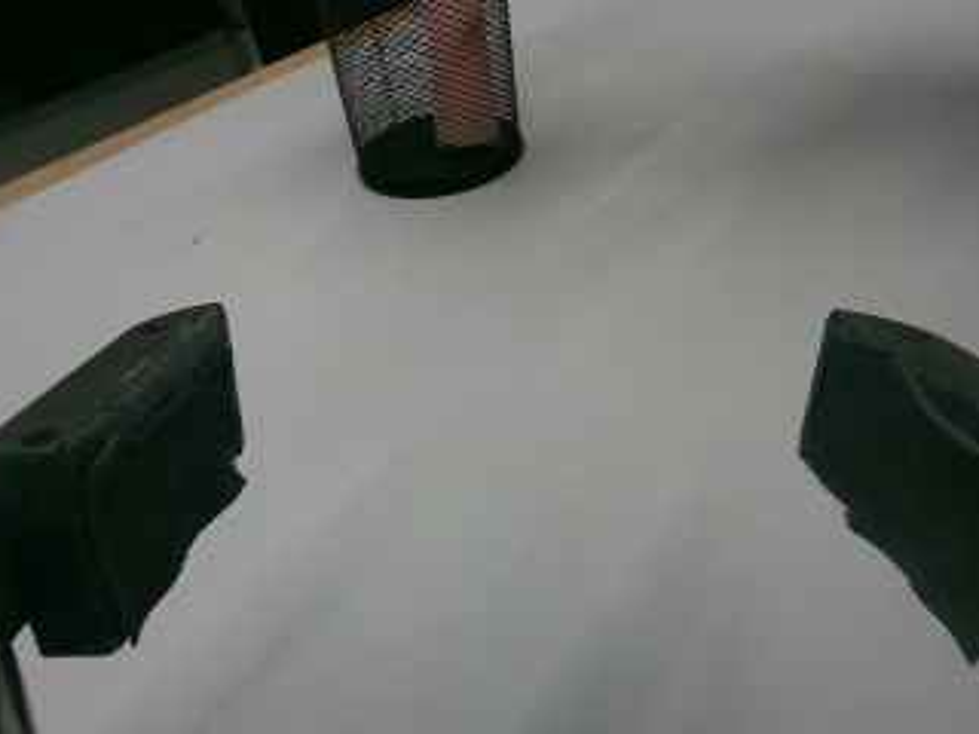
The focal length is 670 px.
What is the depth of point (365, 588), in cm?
16.3
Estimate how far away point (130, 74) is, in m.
1.597
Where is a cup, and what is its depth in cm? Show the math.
Position in the image: (399, 93)
Edge pixels: (344, 102), (514, 85)
Span in pixels = √((514 - 344)² + (102 - 85)²) = 171 px
Real span ≈ 7.9 cm
Distance from the camera = focal length × real span / span in pixels = 670 × 7.9 / 171 = 31.0 cm
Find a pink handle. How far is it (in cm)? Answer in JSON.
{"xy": [466, 74], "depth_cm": 28.9}
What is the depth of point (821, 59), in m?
0.361
